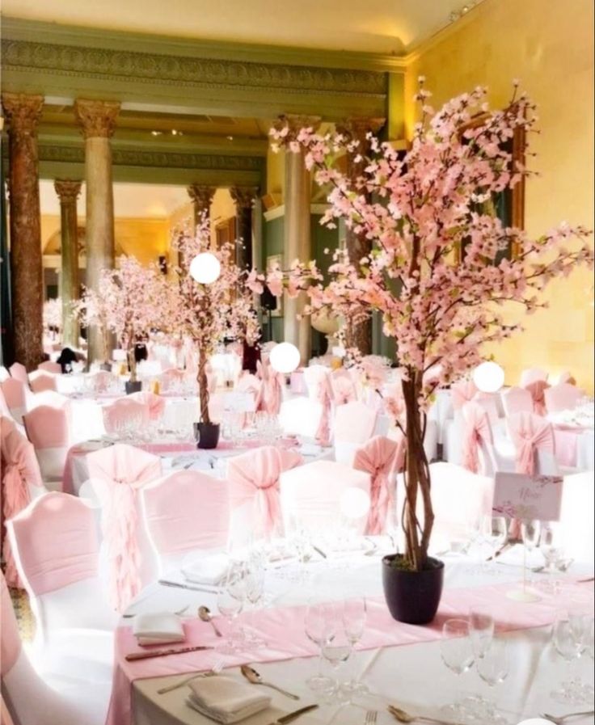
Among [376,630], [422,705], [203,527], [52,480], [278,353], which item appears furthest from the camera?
[52,480]

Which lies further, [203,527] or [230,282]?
[230,282]

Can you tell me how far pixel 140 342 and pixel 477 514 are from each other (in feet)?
9.01

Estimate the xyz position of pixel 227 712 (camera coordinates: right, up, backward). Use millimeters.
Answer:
(-146, -730, -1762)

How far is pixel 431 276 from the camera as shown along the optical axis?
6.64 ft

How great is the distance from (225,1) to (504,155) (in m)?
1.49

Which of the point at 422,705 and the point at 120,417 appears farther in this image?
the point at 120,417

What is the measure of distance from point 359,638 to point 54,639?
1.31 m

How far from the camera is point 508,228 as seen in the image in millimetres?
2057

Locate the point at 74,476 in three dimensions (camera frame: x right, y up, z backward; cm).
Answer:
(-127, -65, -481)

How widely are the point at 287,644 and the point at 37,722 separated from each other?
0.80m

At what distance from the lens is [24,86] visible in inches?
207

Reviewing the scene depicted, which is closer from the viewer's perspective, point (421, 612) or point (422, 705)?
point (422, 705)

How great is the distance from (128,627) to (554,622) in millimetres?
1098

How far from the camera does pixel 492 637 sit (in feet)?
6.10

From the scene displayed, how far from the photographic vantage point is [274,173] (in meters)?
4.34

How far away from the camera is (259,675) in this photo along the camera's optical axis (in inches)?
77.5

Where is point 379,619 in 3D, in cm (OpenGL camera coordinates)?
(22, -69, -227)

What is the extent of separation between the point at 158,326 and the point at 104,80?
1777mm

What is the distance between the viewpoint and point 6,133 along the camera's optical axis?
685 centimetres

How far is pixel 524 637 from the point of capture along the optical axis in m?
2.15

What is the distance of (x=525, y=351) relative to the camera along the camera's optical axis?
94.8 inches

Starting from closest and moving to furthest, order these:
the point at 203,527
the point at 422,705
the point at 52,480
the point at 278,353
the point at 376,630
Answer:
the point at 422,705 → the point at 376,630 → the point at 203,527 → the point at 278,353 → the point at 52,480
